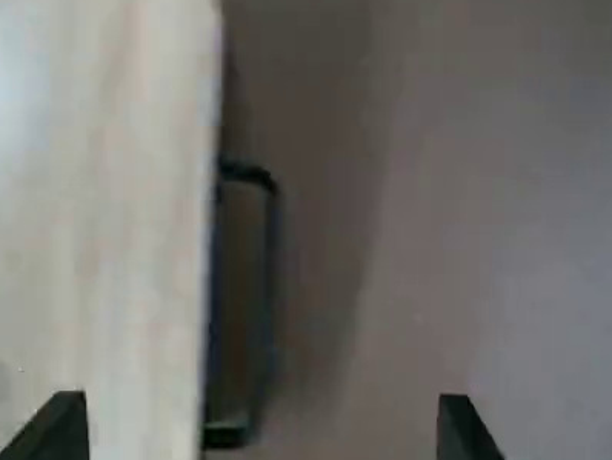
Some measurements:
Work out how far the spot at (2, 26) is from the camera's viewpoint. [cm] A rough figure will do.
23 centimetres
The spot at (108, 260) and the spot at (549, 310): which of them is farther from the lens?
the spot at (549, 310)
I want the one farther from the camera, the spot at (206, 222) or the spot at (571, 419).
the spot at (571, 419)
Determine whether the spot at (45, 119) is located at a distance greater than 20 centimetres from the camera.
yes
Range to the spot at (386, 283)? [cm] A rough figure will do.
48 centimetres
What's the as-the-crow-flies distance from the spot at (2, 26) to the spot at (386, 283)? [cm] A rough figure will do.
34 centimetres
